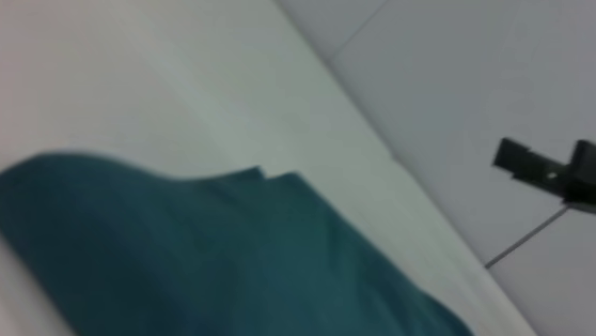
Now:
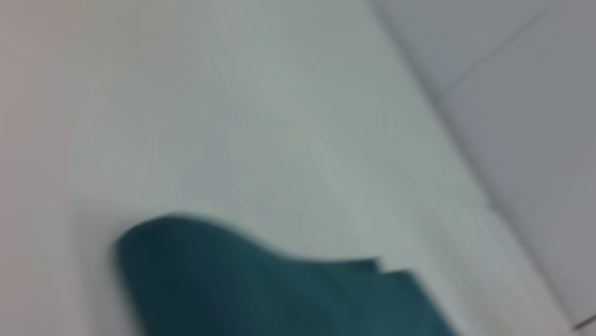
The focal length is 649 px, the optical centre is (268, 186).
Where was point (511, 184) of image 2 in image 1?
[410, 137]
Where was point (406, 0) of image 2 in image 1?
out of view
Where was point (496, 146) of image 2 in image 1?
[391, 101]
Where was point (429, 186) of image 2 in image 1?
[327, 139]
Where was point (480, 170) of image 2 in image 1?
[379, 127]
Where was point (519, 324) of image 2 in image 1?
[428, 264]
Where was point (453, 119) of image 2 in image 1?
[348, 80]
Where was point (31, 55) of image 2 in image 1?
out of view
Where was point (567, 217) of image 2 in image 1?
[466, 161]
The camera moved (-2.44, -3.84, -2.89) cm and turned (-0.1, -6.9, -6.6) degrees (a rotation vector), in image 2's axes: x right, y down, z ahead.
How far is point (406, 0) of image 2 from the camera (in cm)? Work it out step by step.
Match in image 1: out of view, so can't triangulate
Depth by eye ≈ 105.5 cm
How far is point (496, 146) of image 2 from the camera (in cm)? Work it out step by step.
Match in image 1: (391, 101)
Lens distortion: small
Without the rotation = (391, 101) rotated by (0.1, 6.9, 6.6) degrees = (484, 117)
Parallax in y = 117 - 146 = -29 px
Pixels from centre = 117 - 186 = -69 px
Depth = (focal length × move down - pixels from centre × move ahead) / parallax = (649 × (-3.84) - (-69) × (-2.89)) / (-29) = (-2492.16 - 199.41) / (-29) = -2691.57 / (-29) = 92.8 cm
